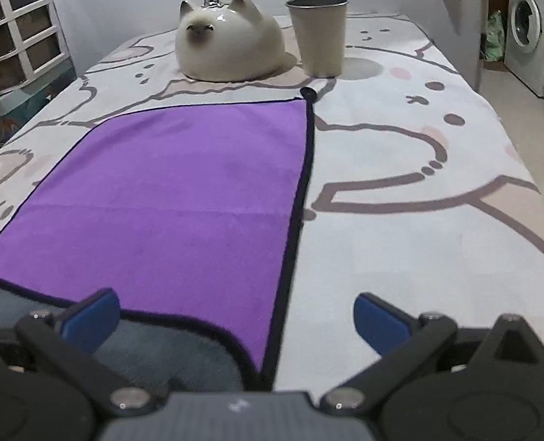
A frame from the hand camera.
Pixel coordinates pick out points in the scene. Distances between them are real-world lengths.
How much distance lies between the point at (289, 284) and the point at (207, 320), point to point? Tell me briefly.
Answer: About 5.6 cm.
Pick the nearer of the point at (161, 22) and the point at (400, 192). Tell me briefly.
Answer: the point at (400, 192)
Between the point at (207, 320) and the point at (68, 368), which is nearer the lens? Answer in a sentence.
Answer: That's the point at (68, 368).
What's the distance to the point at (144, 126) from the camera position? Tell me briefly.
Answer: Roughly 40.3 cm from the viewpoint.
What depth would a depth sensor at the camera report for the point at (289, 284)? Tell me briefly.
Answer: 22.7 cm, roughly.
